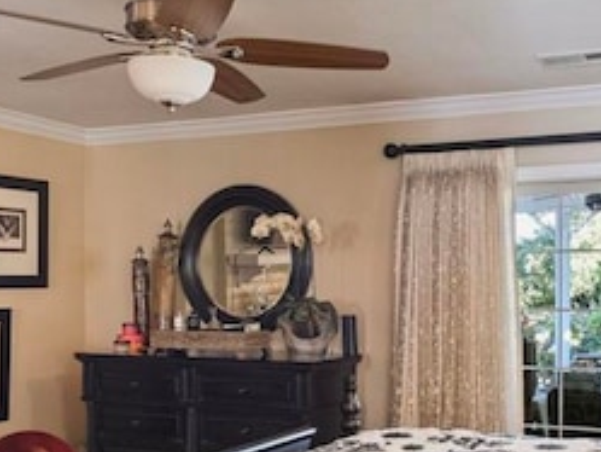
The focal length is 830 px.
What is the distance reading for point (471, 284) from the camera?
4.37 m

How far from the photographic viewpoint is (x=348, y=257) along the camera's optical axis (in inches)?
192

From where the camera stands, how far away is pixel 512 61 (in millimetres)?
3821

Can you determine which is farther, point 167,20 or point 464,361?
point 464,361

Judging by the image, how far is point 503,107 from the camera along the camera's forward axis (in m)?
4.46

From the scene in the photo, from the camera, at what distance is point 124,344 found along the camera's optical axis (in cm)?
521

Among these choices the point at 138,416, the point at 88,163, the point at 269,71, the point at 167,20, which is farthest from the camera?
the point at 88,163

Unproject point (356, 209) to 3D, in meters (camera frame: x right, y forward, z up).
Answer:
(0.34, 4.85, 0.09)

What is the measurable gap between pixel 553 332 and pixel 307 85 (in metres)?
1.85

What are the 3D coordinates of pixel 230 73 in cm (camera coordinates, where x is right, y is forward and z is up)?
(-23, 301, 52)

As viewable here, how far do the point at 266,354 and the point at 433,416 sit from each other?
40.0 inches

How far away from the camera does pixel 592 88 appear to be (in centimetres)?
417

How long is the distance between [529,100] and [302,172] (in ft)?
4.67

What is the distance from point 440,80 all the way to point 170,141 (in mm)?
1998

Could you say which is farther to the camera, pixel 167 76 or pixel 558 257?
pixel 558 257

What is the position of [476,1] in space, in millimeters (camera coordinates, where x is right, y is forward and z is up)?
(660, 3078, 831)

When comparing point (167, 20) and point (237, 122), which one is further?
point (237, 122)

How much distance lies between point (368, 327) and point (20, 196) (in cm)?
226

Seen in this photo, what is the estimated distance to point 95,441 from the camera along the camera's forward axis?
5046mm

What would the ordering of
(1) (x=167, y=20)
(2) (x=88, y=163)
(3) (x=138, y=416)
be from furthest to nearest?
(2) (x=88, y=163) > (3) (x=138, y=416) > (1) (x=167, y=20)

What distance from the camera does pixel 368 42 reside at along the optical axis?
11.9ft

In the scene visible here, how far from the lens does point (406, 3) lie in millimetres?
3135

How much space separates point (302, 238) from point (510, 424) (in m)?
1.62
